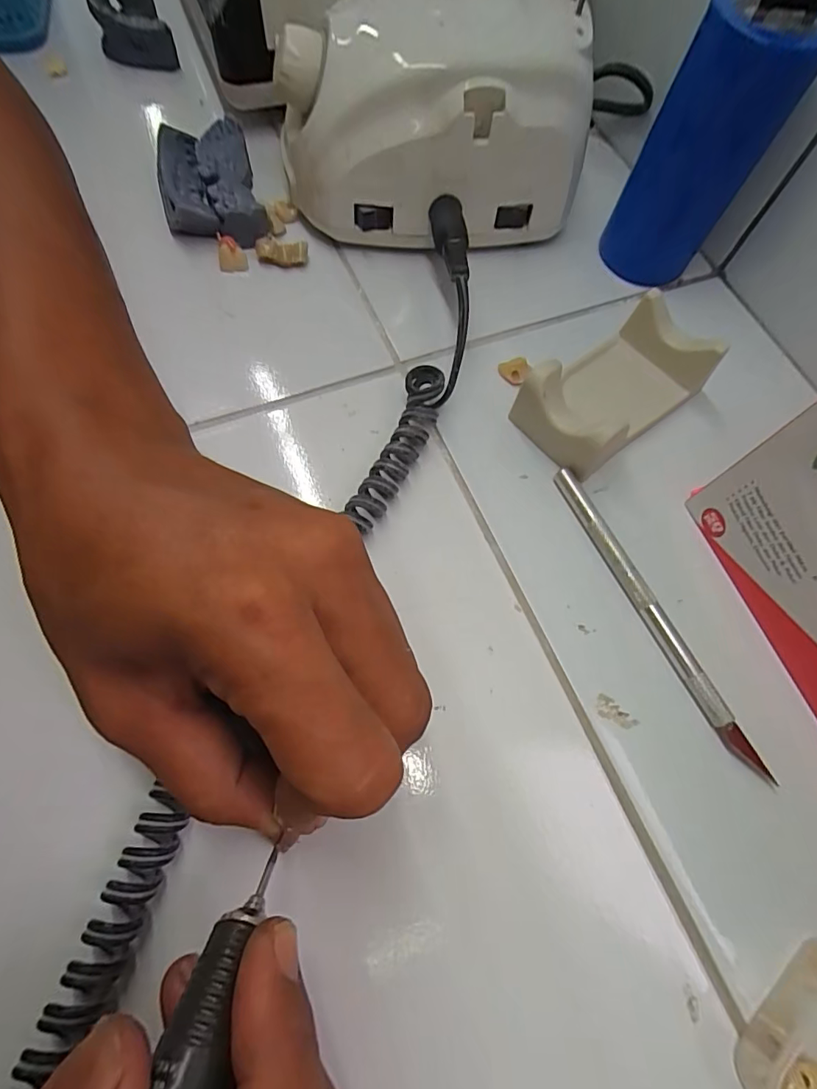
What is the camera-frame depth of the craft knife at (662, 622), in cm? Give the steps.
Edges: (557, 472), (757, 773)
Actual size across the view ~ 14.5 cm
Size in the image = sqrt((757 - 557)**2 + (773 - 472)**2) = 361 px
Focal length ~ 490 px
Depth = focal length * actual size / size in the image = 490 * 14.5 / 361 = 19.7 cm
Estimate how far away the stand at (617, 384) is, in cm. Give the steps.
Edges: (558, 467), (721, 342)
Actual size across the view ~ 9.0 cm
Size in the image = sqrt((721 - 558)**2 + (467 - 342)**2) = 205 px
Depth = focal length * actual size / size in the image = 490 * 9.0 / 205 = 21.5 cm
